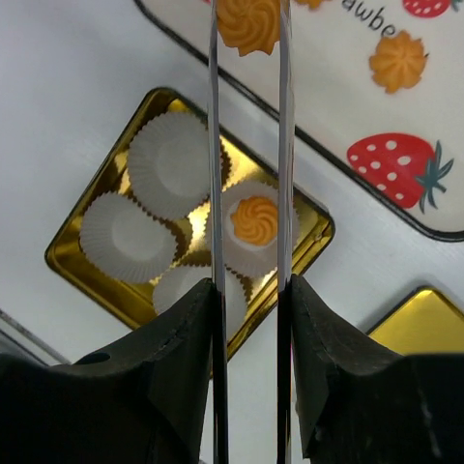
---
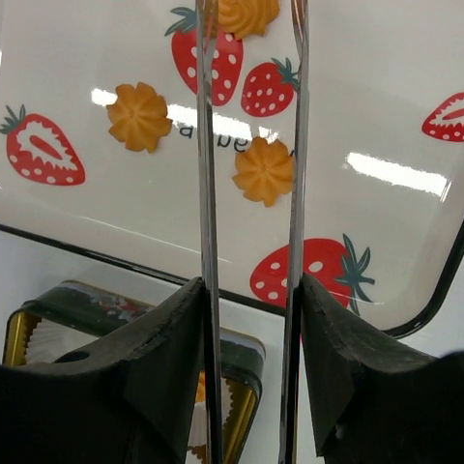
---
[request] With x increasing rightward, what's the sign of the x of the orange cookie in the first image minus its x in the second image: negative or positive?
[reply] Positive.
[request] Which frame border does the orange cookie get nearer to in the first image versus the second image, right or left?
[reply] Right.
